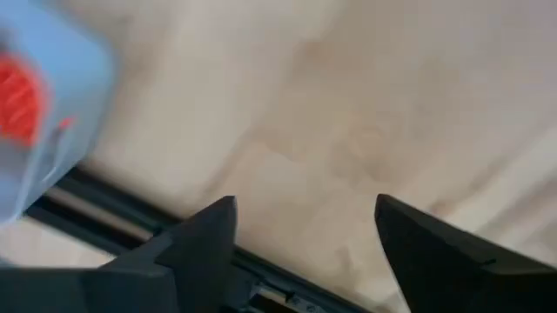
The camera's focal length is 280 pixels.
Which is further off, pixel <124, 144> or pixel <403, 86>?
Pixel <124, 144>
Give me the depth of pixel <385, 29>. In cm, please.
19.8cm
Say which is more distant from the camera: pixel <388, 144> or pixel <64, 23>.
Pixel <388, 144>
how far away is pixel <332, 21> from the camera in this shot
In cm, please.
19.7cm
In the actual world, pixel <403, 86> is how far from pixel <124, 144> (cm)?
23.9cm
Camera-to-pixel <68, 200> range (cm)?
27.0cm
